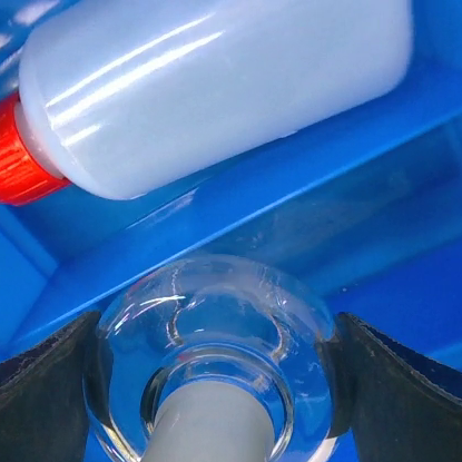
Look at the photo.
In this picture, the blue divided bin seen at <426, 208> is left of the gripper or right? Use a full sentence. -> With respect to the fingers, the blue divided bin seen at <426, 208> is located on the right.
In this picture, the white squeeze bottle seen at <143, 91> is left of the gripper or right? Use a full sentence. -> With respect to the fingers, the white squeeze bottle seen at <143, 91> is located on the left.
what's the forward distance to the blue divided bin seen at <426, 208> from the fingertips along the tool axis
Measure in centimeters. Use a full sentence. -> Counting only the direction the gripper points, the blue divided bin seen at <426, 208> is ahead of the jaw tips by 6.1 centimeters.
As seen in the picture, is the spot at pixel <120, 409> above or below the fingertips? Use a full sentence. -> In the picture, the spot at pixel <120, 409> is below the fingertips.
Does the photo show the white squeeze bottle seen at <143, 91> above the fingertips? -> Yes.
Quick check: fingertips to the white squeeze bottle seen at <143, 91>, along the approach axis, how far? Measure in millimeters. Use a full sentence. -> Along the tool axis, the white squeeze bottle seen at <143, 91> sits beyond the tool tip by 29 millimeters.
